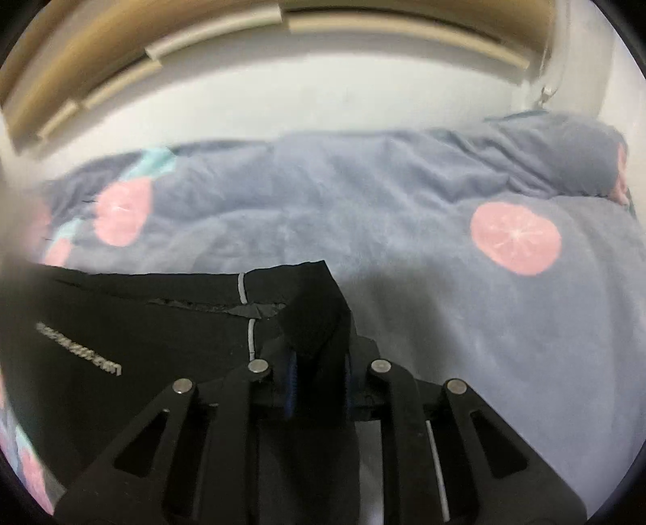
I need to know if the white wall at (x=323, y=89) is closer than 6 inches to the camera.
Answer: no
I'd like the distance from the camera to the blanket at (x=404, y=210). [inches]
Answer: 11.8
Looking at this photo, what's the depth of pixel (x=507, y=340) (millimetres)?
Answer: 190
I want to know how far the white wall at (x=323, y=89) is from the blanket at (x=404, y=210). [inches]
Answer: 9.8
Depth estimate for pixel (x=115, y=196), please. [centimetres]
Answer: 37.8
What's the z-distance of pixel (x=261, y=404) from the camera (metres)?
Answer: 0.068
